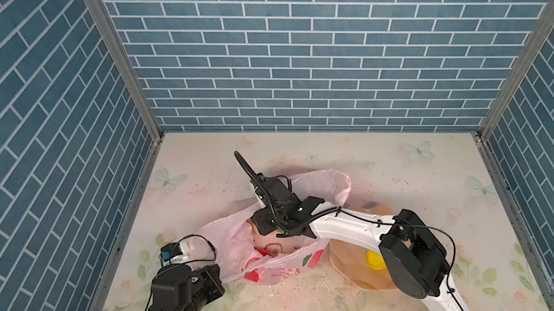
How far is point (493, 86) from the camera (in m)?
1.124
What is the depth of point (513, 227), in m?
1.020
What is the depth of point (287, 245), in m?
0.959
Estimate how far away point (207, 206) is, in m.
1.053
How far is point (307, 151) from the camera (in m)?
1.179
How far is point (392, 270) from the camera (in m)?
0.571
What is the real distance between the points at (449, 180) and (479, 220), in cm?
15.6
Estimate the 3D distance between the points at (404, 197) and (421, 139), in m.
0.281
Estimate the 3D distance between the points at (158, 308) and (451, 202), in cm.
84.5
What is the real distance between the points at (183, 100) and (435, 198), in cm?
88.4
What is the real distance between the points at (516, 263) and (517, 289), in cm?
7.3
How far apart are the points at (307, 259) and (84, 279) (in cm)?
57.7
